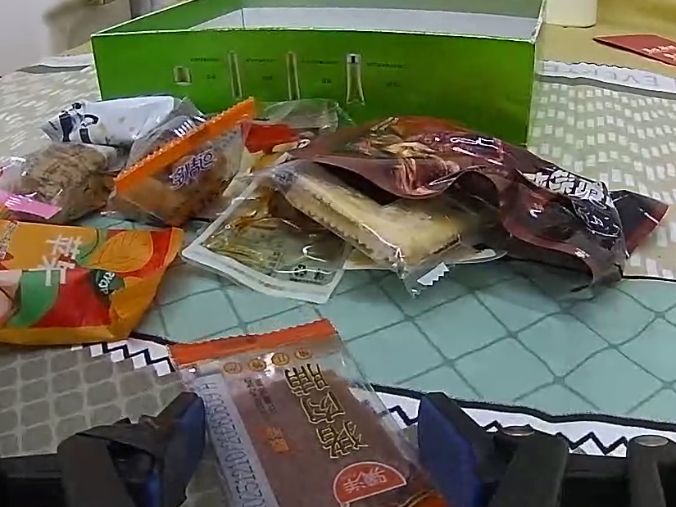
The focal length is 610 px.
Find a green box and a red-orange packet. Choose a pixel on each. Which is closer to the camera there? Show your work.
Green box: at (386, 48), depth ≈ 30.3 cm
Red-orange packet: at (327, 488), depth ≈ 12.8 cm
Depths: 12.8 < 30.3
Closer: red-orange packet
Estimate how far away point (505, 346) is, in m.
0.191
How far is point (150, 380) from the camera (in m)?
0.189
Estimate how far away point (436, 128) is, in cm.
27.0
